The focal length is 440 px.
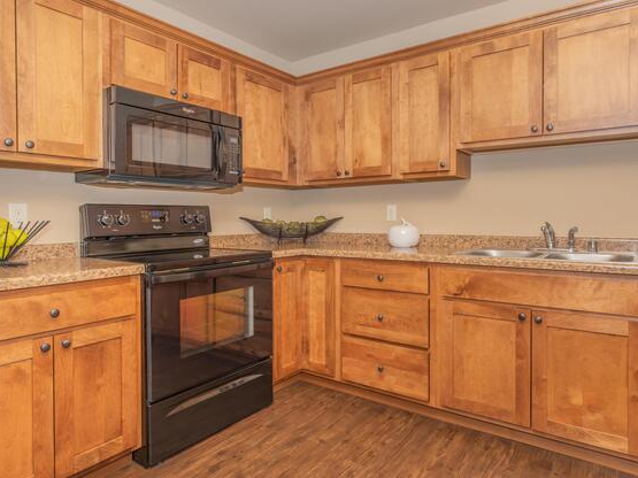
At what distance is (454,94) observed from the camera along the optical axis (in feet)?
8.17

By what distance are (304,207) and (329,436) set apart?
1.91 metres

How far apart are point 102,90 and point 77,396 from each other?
1.38 metres

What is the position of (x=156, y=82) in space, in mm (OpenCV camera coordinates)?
(-852, -826, 2325)

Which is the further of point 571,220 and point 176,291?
point 571,220

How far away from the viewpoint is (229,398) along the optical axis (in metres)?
2.27

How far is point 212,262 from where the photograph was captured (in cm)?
217

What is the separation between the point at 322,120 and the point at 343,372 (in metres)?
1.72

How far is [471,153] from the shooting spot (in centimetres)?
267

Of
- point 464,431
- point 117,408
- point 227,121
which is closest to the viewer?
point 117,408

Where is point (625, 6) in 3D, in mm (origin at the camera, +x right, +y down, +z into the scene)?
(1443, -1094, 2002)

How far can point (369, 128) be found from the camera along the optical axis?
9.35ft

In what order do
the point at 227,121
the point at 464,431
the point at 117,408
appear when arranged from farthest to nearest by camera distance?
the point at 227,121 > the point at 464,431 > the point at 117,408

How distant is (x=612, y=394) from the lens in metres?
1.81

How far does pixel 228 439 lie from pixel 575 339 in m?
1.69

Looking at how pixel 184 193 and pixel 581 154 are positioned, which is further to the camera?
pixel 184 193

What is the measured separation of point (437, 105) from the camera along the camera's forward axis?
2.56 metres

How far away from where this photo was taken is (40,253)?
219cm

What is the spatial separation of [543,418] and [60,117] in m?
2.57

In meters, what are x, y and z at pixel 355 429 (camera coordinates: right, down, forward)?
(0.19, 0.99, 2.26)

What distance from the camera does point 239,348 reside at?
7.70 ft

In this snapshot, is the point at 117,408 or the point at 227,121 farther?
the point at 227,121

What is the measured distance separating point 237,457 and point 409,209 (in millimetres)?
1892
